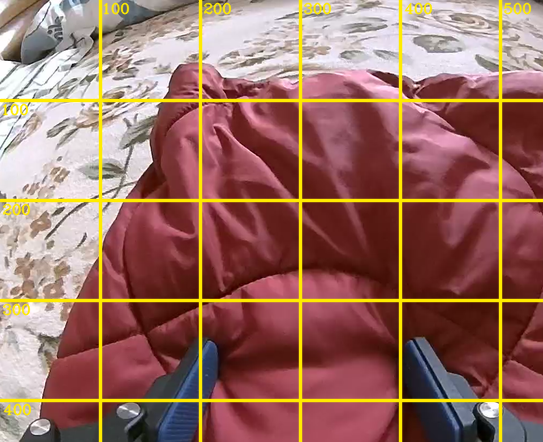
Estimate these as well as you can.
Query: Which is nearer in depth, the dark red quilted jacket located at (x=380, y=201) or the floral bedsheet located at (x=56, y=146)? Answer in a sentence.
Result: Of the dark red quilted jacket located at (x=380, y=201) and the floral bedsheet located at (x=56, y=146), the camera is closer to the dark red quilted jacket.
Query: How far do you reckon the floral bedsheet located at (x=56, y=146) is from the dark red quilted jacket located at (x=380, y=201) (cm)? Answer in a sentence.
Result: The 3D distance between the floral bedsheet located at (x=56, y=146) and the dark red quilted jacket located at (x=380, y=201) comes to 47.7 cm.
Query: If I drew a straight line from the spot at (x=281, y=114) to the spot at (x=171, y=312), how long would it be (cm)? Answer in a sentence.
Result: The estimated distance from the spot at (x=171, y=312) to the spot at (x=281, y=114) is 10.3 cm.
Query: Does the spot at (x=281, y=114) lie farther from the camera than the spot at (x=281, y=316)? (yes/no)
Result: yes
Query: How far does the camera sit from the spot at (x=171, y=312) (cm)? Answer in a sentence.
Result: Measured from the camera, the spot at (x=171, y=312) is 11.9 cm away.
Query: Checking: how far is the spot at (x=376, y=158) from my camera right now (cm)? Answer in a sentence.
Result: The range from the camera to the spot at (x=376, y=158) is 13.0 cm.
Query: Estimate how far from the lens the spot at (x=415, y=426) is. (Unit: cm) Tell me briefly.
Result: The spot at (x=415, y=426) sits 8.5 cm from the camera.
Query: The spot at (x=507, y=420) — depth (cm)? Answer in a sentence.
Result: The distance from the camera to the spot at (x=507, y=420) is 5.4 cm.
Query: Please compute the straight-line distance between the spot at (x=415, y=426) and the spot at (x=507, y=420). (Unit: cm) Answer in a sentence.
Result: The distance from the spot at (x=415, y=426) to the spot at (x=507, y=420) is 3.8 cm.
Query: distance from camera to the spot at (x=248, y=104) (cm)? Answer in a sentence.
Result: In camera coordinates, the spot at (x=248, y=104) has a depth of 17.2 cm.
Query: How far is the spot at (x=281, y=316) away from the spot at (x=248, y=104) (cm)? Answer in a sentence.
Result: Measured in 3D, the distance from the spot at (x=281, y=316) to the spot at (x=248, y=104) is 11.5 cm.
